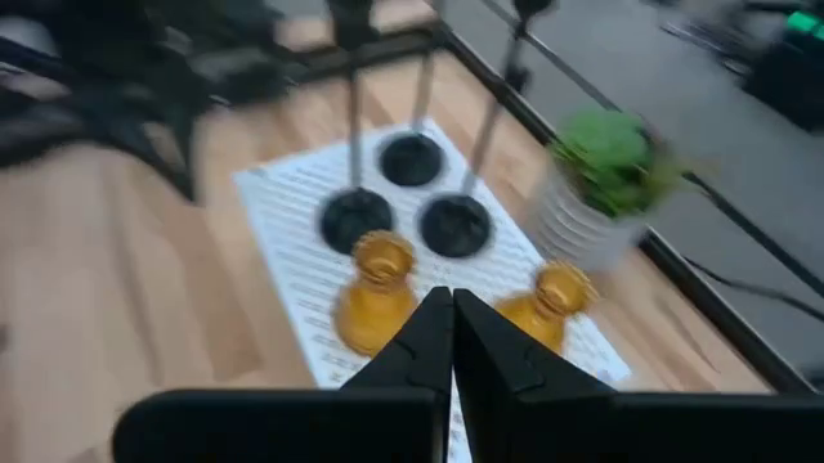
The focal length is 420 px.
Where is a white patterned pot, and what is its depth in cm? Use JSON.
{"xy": [576, 236], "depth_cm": 46.4}
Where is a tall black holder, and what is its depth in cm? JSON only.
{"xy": [355, 211], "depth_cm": 36.4}
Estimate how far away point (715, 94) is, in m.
2.32
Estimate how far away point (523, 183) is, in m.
0.62
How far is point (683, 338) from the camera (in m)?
0.50
